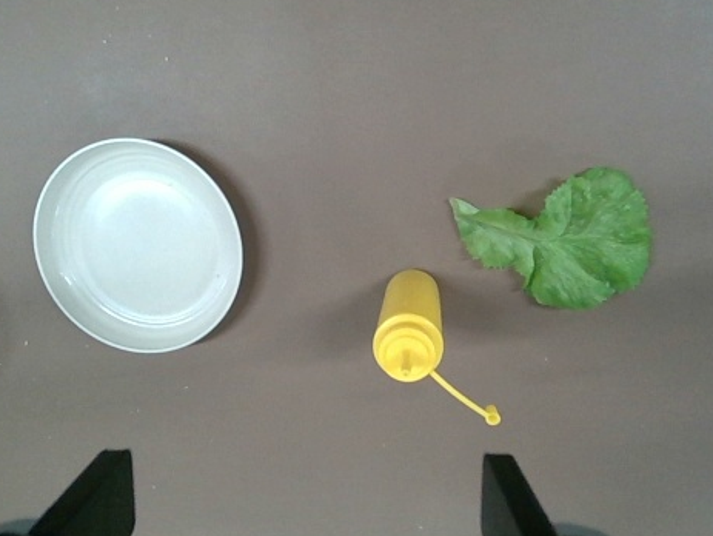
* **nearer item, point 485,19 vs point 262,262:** Point 485,19
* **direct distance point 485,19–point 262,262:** 28 cm
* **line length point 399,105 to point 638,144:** 20 cm
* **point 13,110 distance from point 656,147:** 57 cm
